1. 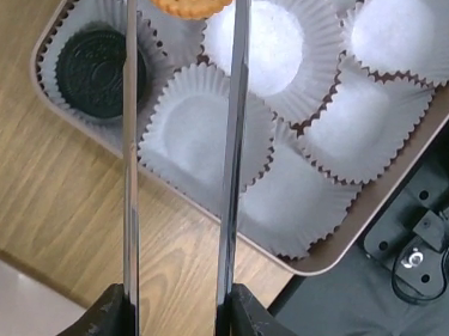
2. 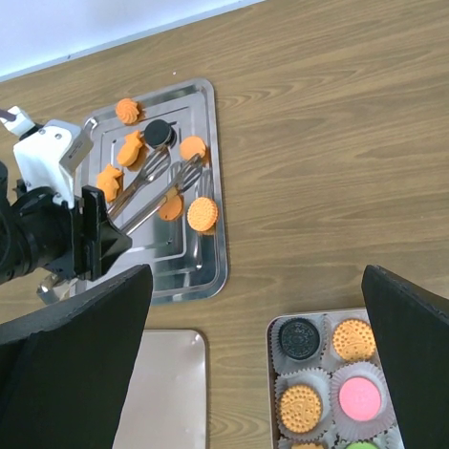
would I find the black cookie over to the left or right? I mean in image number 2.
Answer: right
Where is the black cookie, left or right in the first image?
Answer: left
